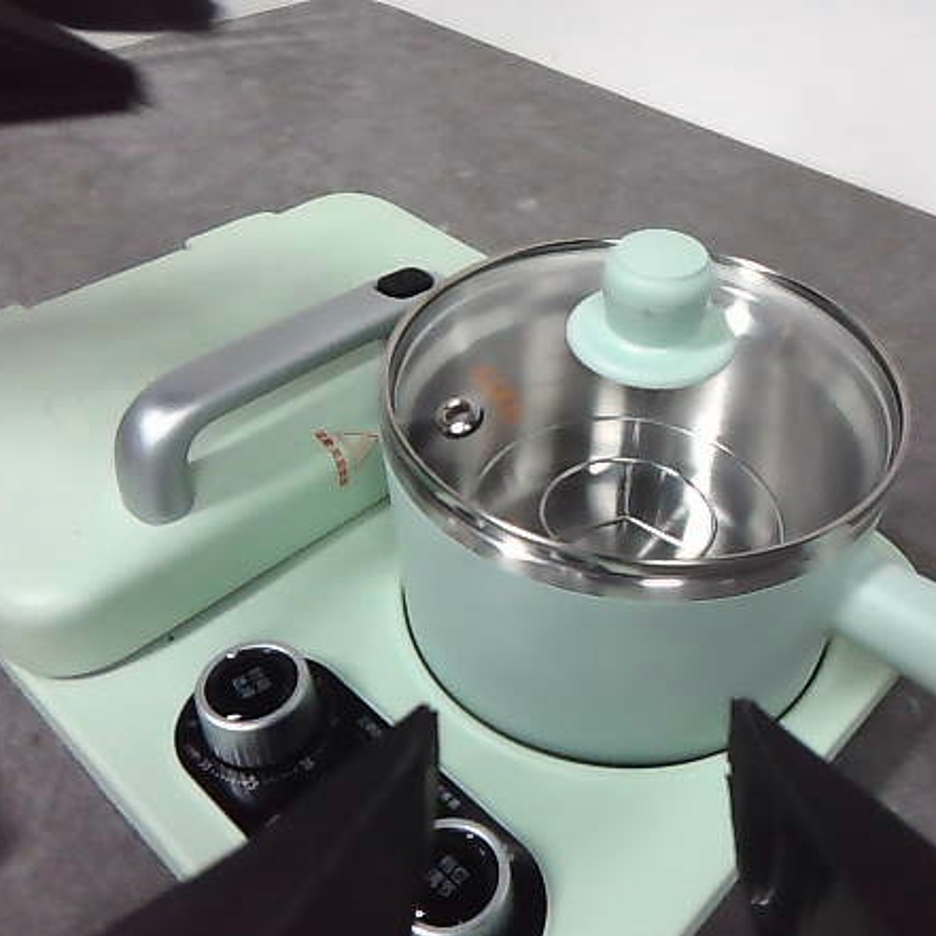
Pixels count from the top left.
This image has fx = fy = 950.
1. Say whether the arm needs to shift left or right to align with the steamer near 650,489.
Right
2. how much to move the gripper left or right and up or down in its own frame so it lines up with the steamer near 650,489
Right by 2.2 cm, then down by 3.6 cm
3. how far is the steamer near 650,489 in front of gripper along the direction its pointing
19.0 cm
